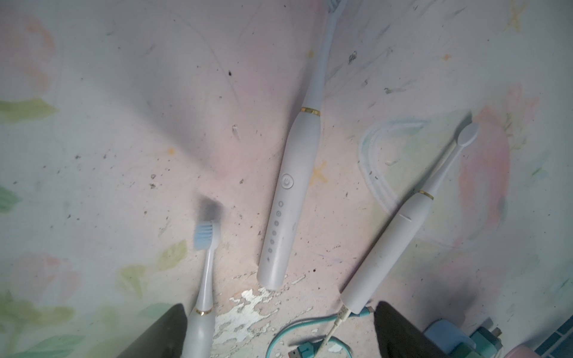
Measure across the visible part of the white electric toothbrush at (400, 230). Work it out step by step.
True span ≈ 26.4 cm
Endpoints: (323, 341), (476, 123)
Span in pixels = √((476 − 323)² + (341 − 123)²) = 266 px
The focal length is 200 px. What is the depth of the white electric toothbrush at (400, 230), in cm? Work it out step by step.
Depth = focal length × true span / span in pixels = 200 × 26.4 / 266 = 19.8 cm
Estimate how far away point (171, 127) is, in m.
0.133
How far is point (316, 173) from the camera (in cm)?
17.4
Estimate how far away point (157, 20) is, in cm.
11.4
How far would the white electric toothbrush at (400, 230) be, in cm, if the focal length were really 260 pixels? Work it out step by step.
Depth = focal length × true span / span in pixels = 260 × 26.4 / 266 = 25.8 cm
